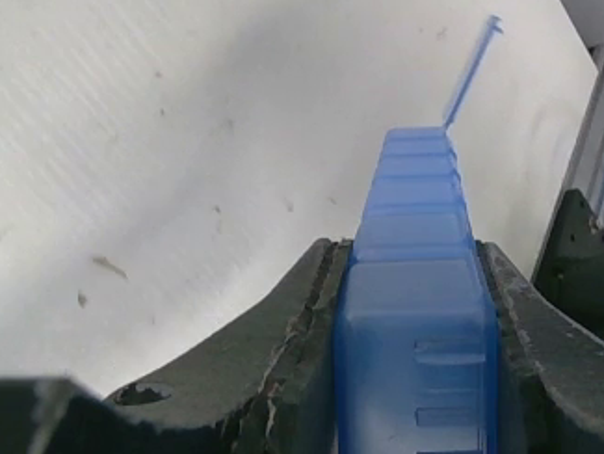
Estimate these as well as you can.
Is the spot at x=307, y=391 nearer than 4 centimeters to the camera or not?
No.
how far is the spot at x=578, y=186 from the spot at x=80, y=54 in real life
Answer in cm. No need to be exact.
Straight line: 42 centimeters.
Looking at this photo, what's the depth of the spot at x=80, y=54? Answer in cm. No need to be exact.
Somewhere near 30 centimeters.
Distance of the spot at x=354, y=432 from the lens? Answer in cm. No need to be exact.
Roughly 11 centimeters from the viewpoint.
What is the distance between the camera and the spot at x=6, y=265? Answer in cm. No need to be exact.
Depth: 27 centimeters.
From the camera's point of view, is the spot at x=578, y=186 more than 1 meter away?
No.
